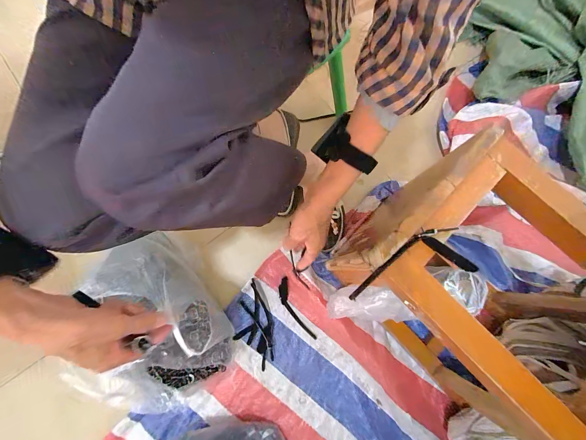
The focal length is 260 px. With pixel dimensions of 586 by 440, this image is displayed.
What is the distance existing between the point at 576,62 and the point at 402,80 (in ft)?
2.404

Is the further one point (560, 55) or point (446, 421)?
point (560, 55)

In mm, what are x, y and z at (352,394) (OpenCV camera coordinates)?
(119, 348, 524)

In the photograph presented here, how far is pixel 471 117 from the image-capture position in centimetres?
60.2

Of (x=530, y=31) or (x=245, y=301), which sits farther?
(x=530, y=31)

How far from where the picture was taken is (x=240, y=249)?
1.913 feet

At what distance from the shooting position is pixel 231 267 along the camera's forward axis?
0.568 metres

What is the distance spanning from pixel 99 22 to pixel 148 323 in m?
0.326

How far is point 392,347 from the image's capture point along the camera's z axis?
0.547 m

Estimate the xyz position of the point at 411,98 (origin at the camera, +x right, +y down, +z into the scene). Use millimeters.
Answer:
(118, -121, 262)

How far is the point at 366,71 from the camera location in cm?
26.9

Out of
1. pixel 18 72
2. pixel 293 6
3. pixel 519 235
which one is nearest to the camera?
pixel 293 6

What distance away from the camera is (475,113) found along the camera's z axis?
60.0 centimetres

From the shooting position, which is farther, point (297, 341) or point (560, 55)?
point (560, 55)

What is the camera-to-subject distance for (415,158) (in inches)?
24.83

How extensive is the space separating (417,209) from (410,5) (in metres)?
0.181

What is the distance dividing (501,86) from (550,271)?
1.381 feet

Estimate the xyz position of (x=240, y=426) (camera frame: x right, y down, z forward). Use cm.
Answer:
(-9.6, 37.7, 47.8)

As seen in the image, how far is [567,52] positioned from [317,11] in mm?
736

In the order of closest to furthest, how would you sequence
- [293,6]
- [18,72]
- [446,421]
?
[293,6], [446,421], [18,72]

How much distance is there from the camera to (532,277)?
583mm

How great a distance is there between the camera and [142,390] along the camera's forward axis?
443mm

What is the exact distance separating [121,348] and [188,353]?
145 millimetres
